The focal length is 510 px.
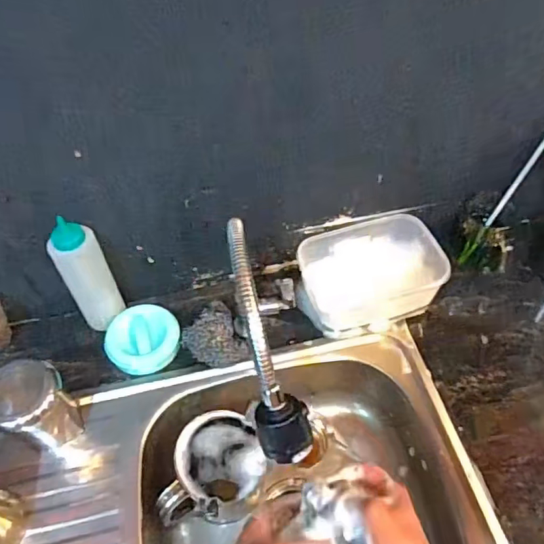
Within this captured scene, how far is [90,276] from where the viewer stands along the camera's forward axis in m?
0.683

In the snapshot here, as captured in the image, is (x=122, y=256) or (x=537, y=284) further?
(x=537, y=284)

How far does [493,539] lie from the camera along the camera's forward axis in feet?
1.890

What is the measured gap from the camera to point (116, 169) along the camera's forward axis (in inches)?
24.64

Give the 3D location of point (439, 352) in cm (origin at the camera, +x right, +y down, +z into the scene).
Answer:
(24.0, 11.6, 73.0)

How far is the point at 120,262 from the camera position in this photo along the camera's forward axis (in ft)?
2.441

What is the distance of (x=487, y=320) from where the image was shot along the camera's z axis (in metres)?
0.773

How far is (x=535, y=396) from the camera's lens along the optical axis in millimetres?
683

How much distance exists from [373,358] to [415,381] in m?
0.064

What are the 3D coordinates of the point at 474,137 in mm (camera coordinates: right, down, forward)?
(281, -186, 709)

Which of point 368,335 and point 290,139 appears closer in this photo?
point 290,139

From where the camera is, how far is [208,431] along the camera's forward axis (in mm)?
668

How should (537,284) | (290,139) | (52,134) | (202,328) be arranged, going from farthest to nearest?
(537,284) > (202,328) > (290,139) > (52,134)

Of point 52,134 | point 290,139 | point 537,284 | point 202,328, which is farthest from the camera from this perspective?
point 537,284

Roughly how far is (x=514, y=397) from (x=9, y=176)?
70.1 centimetres

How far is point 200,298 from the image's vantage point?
825 mm

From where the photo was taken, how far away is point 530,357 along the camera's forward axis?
71.8 cm

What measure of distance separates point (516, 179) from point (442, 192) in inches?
4.15

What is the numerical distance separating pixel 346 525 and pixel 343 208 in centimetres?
44.1

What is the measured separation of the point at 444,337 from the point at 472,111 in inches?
12.44

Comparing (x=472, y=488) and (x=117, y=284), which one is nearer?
(x=472, y=488)

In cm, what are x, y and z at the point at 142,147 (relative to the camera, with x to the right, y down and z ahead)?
(-15.5, -14.9, 61.2)

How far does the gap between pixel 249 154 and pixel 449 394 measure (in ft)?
1.373
